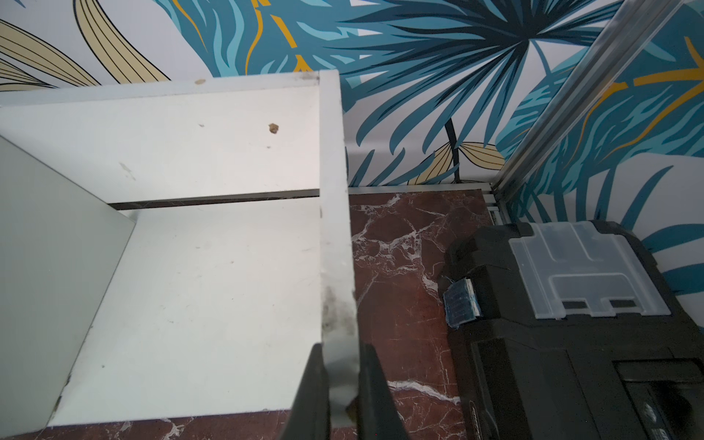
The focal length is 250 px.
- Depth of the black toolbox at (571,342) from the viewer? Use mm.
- 229 mm
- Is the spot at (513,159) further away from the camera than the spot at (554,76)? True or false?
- true
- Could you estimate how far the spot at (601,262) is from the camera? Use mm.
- 262 mm
